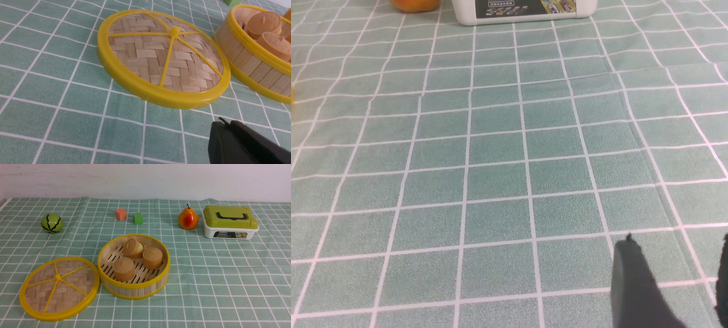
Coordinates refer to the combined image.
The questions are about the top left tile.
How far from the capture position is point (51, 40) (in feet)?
0.935

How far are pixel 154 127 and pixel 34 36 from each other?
0.202m

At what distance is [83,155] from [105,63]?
0.123 m

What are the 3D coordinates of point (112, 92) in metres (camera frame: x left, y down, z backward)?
(0.043, 0.010, -0.254)

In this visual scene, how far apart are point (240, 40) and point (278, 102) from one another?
124 mm

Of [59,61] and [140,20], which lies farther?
[140,20]

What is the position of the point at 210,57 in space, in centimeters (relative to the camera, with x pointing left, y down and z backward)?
(-10.2, -4.4, -32.9)

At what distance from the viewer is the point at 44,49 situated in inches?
10.59

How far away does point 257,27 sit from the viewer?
1.363ft

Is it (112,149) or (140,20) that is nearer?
(112,149)

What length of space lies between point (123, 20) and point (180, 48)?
10.5cm

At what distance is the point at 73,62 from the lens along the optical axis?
269mm

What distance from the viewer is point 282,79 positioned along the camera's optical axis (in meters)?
0.320

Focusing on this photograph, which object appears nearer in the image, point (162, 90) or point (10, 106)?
point (10, 106)

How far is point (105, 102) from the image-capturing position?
9.53 inches

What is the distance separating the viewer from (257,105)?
32.4 cm

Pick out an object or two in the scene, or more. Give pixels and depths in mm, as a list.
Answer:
- lid [163, 57]: 288 mm
- basket [254, 54]: 323 mm

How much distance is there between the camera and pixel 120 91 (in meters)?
0.260
